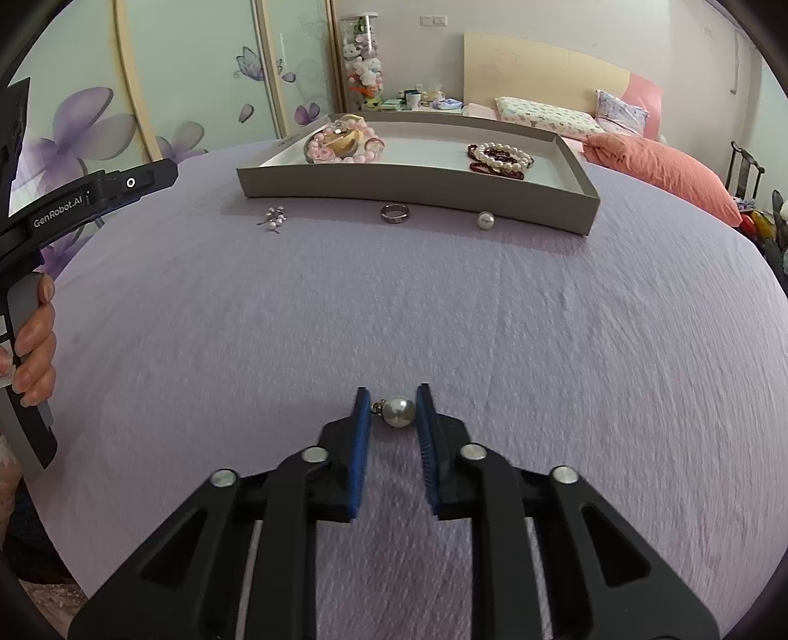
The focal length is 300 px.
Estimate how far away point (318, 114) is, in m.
1.592
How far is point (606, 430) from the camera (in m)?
0.110
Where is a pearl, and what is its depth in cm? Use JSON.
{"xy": [398, 412], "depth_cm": 11.8}
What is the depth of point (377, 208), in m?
0.232
